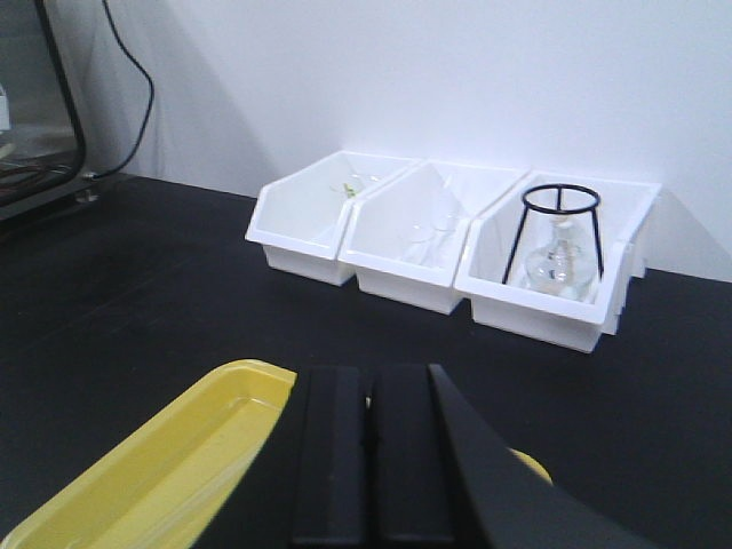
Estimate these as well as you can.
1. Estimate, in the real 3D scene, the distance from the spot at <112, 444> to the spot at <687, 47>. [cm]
roughly 70.5 cm
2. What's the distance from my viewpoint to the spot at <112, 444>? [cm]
I'd say 53.0 cm.
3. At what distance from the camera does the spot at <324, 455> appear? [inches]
The spot at <324, 455> sits about 3.3 in away.
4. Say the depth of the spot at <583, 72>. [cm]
Estimated at 67.4 cm.
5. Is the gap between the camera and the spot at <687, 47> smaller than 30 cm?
no
